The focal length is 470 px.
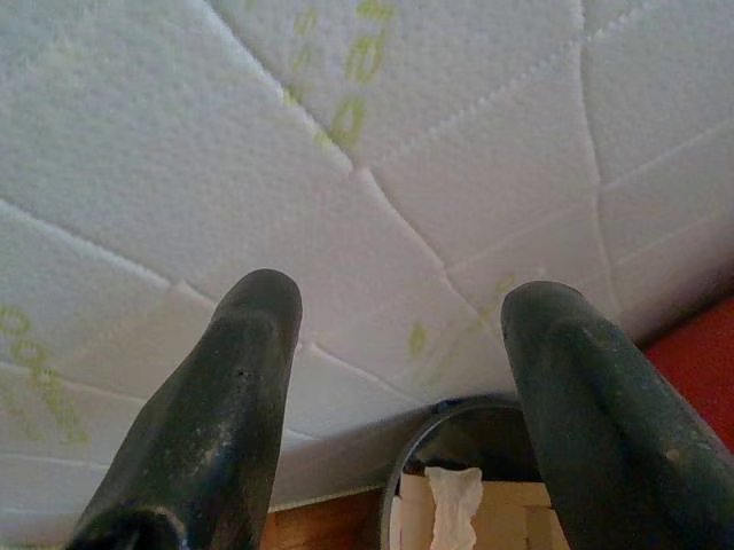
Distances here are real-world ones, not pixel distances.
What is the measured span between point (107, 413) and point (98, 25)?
28.2 centimetres

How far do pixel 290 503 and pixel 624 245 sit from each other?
53.1 cm

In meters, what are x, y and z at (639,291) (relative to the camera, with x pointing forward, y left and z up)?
(0.410, -0.236, -0.015)

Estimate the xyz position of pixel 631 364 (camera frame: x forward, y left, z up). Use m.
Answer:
(0.066, -0.037, -0.013)

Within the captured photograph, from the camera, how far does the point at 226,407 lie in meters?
0.06

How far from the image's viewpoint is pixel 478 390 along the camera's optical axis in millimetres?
485

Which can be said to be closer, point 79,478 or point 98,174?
point 98,174

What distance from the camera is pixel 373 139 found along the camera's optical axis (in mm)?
210

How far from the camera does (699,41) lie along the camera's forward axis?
217mm

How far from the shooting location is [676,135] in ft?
0.87

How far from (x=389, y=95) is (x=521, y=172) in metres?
0.10

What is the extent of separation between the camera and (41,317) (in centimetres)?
24.5

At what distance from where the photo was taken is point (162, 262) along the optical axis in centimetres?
23.6

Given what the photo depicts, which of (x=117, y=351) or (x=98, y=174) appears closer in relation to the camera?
(x=98, y=174)

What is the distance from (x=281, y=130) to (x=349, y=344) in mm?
193

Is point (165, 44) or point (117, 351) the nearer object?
point (165, 44)

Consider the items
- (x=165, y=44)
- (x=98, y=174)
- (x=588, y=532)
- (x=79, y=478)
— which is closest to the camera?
(x=588, y=532)

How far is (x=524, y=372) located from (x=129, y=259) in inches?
8.02

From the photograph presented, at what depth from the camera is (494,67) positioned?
19.7 centimetres

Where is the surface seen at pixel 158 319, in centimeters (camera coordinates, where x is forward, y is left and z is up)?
(26.9, 12.2, -2.6)

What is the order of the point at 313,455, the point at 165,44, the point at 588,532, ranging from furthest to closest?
the point at 313,455 → the point at 165,44 → the point at 588,532

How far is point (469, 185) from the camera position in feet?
0.82

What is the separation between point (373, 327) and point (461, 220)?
4.31 inches
